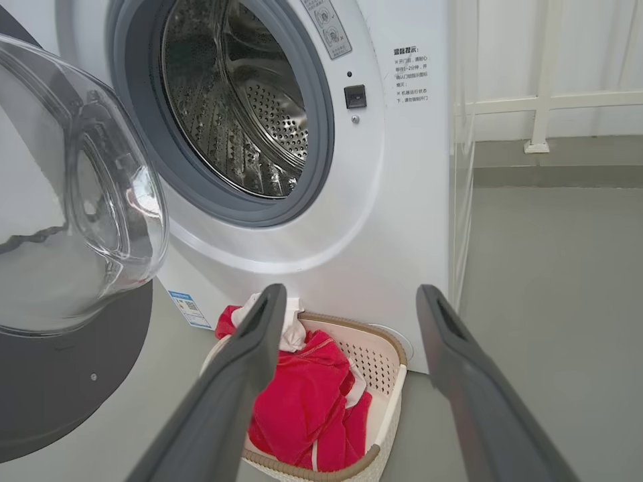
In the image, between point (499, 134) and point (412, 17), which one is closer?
point (412, 17)

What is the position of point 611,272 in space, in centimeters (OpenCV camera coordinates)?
(65.0, 6.8, 68.3)

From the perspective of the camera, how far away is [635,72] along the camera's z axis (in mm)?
968

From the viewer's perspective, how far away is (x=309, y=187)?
45.5 centimetres

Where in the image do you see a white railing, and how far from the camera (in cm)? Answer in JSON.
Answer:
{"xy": [542, 100], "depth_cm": 105.0}

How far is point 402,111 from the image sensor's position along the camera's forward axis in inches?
13.29

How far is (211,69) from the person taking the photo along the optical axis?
0.746 meters

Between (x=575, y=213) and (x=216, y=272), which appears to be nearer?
(x=216, y=272)

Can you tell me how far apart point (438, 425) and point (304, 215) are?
39.6cm

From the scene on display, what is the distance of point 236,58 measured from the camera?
788 mm

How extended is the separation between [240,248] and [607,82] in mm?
1263

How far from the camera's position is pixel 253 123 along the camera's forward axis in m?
0.856

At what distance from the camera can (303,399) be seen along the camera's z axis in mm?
488

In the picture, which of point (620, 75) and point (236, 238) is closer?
point (236, 238)

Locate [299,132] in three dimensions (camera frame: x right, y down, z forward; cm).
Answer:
(-5.4, -26.1, 82.0)

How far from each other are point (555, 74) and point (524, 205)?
1.525 feet

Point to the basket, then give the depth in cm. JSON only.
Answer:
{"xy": [374, 361], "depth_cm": 54.4}

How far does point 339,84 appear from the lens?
37.0 cm

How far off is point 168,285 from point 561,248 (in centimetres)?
94.5
